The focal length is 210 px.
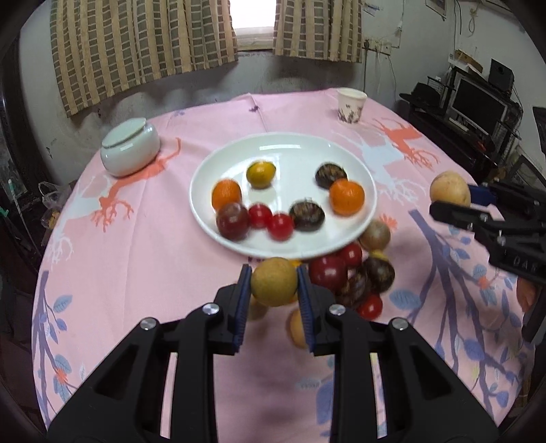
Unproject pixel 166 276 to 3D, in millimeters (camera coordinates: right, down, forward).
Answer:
(-124, 70, 214)

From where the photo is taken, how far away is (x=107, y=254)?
0.734 ft

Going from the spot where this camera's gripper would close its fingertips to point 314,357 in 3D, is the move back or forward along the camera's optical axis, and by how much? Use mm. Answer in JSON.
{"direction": "forward", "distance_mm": 31}

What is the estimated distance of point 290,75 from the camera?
2.967 feet

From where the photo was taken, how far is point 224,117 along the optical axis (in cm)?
47.0

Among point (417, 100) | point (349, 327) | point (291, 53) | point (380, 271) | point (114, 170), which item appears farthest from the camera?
point (417, 100)

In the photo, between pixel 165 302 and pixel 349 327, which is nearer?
pixel 349 327

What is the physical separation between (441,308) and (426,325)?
35mm

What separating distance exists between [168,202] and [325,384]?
1.003ft

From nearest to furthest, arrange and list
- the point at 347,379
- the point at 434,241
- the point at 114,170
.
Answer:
the point at 347,379, the point at 434,241, the point at 114,170

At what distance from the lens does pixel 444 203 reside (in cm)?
12.0

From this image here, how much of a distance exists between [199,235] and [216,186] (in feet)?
0.217

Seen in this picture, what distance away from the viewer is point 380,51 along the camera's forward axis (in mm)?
835

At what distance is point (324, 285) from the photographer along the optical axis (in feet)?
0.612

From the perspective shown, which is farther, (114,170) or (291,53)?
(291,53)

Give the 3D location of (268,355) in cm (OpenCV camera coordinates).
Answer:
(-0.4, 13.0, 16.5)

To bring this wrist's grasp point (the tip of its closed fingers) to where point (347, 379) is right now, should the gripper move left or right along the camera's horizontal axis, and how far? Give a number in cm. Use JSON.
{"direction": "right", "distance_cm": 2.1}

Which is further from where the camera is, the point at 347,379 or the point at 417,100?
the point at 417,100

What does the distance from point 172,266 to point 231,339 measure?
19.1cm

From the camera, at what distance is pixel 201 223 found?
0.222m

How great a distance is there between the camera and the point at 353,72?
92.4 cm

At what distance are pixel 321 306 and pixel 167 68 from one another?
100.6 cm

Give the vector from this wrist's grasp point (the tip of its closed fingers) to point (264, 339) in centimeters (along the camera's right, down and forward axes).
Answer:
(-0.8, 8.3, 4.5)

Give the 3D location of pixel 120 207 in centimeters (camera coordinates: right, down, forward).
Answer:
(-25.5, -1.6, 28.3)

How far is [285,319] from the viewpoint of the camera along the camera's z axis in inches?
7.43

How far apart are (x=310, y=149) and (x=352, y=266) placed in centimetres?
22.3

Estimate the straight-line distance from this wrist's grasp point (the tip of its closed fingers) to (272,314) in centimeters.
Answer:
8.8
